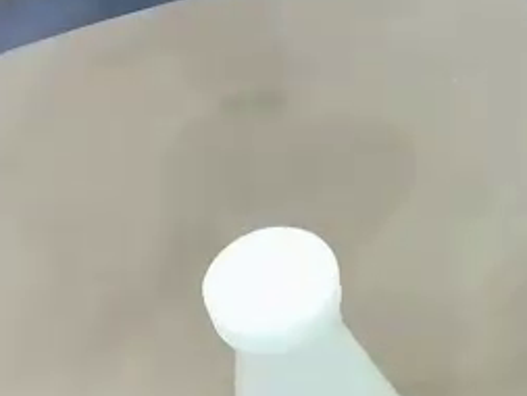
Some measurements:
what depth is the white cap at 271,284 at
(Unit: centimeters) 27.2 centimeters
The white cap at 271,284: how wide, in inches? 2.0 inches
